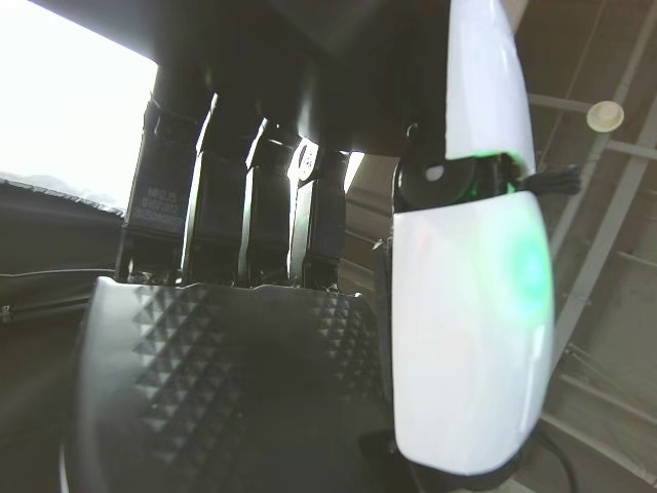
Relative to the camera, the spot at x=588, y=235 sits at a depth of 1.9 metres.
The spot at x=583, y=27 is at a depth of 2.1 metres.
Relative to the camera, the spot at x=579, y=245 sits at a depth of 1.9 metres.
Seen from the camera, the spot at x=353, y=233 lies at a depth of 2.3 metres.
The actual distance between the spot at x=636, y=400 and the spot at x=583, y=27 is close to 2.3 metres.
